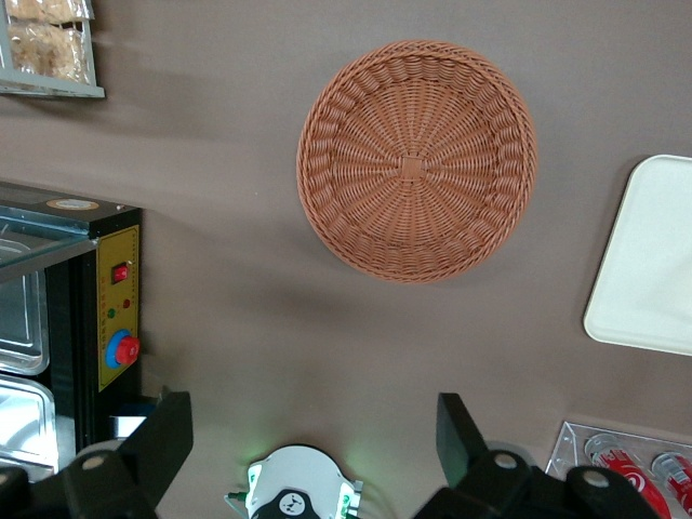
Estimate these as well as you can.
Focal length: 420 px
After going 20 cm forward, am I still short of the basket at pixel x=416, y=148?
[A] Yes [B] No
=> A
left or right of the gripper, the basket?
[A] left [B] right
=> B
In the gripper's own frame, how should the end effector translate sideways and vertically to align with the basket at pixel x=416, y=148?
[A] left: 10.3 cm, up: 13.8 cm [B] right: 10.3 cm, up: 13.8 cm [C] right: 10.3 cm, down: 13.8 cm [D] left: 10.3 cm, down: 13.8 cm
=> B
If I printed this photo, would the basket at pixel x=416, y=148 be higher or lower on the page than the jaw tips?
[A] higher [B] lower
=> A
